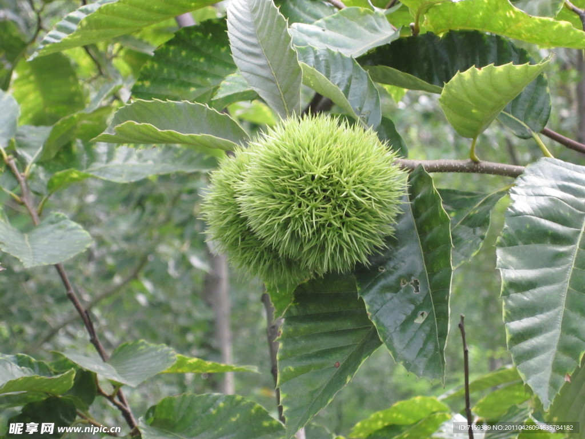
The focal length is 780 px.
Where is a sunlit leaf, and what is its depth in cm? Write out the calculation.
Location: (174, 125)
Endpoints: (111, 122), (244, 131)
Apparent size = sqrt((244 - 111)^2 + (131 - 122)^2) = 133 px
Physical size ≈ 5.6 cm
Distance = focal length * physical size / apparent size = 780 * 5.6 / 133 = 32.8 cm
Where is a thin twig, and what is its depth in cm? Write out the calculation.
Location: (70, 287)
Endpoints: (2, 151), (136, 428)
Apparent size = sqrt((136 - 2)^2 + (428 - 151)^2) = 308 px
Physical size ≈ 17.0 cm
Distance = focal length * physical size / apparent size = 780 * 17.0 / 308 = 43.1 cm
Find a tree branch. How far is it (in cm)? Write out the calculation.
Location: (462, 167)
Endpoints: (396, 161), (523, 170)
Apparent size = sqrt((523 - 396)^2 + (170 - 161)^2) = 127 px
Physical size ≈ 5.3 cm
Distance = focal length * physical size / apparent size = 780 * 5.3 / 127 = 32.6 cm
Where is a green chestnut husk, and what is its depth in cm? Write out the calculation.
Location: (304, 199)
Endpoints: (208, 230), (403, 171)
Apparent size = sqrt((403 - 208)^2 + (230 - 171)^2) = 204 px
Physical size ≈ 7.9 cm
Distance = focal length * physical size / apparent size = 780 * 7.9 / 204 = 30.2 cm
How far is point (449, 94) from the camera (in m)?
0.31
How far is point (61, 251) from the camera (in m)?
0.40
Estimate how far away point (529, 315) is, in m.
0.28
